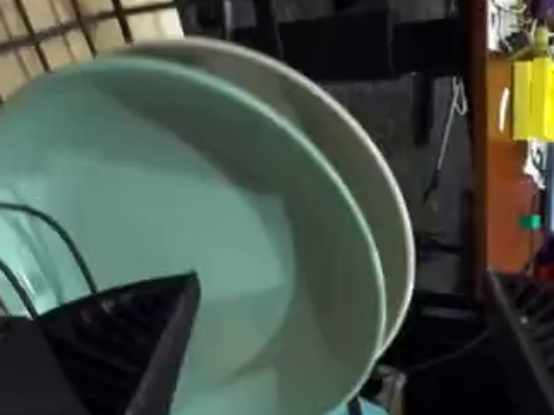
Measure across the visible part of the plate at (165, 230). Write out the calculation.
Actual span ≈ 17.0 cm
Opposite edges: (71, 67), (335, 407)
Span in pixels = √((335 − 71)² + (407 − 67)²) = 430 px
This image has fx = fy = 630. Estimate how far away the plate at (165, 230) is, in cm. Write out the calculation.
Distance = focal length × actual span / span in pixels = 630 × 17.0 / 430 = 24.9 cm
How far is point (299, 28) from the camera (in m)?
1.46
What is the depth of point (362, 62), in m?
1.40
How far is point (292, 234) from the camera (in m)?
0.26
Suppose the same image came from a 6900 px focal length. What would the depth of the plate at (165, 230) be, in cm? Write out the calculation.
Distance = focal length × actual span / span in pixels = 6900 × 17.0 / 430 = 272.8 cm
